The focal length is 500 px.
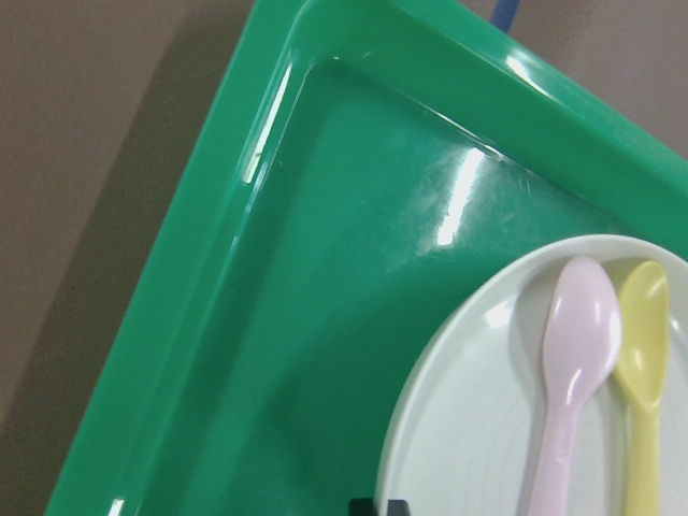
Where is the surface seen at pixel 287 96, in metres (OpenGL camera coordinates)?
(-0.020, 0.057, -0.174)

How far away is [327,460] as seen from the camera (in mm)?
177

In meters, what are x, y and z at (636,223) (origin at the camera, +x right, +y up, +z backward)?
(0.136, 0.018, -0.231)

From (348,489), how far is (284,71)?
0.143m

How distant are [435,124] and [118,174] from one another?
4.61 inches

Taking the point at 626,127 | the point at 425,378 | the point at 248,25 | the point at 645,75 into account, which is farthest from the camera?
the point at 645,75

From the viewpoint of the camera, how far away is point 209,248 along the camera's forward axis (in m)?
0.136

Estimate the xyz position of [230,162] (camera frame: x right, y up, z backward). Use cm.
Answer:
(-3.2, 2.7, -13.9)

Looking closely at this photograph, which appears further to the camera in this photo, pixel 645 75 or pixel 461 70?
pixel 645 75

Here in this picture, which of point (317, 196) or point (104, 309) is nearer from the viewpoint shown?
point (104, 309)

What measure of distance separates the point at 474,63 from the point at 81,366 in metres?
0.160

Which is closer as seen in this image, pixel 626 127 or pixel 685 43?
pixel 626 127

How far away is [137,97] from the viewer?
0.159 m

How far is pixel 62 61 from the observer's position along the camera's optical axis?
15.1 cm

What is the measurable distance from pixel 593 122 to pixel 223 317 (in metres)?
0.152

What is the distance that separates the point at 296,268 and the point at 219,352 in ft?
0.124

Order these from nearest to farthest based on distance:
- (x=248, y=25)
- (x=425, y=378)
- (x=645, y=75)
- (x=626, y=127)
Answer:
(x=248, y=25), (x=425, y=378), (x=626, y=127), (x=645, y=75)

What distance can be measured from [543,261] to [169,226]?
126 millimetres

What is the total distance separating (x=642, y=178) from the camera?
0.671 ft

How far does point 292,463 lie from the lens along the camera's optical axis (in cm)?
17.2

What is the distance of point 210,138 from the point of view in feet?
0.450

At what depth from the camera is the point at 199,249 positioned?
0.135 m

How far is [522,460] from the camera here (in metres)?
0.179
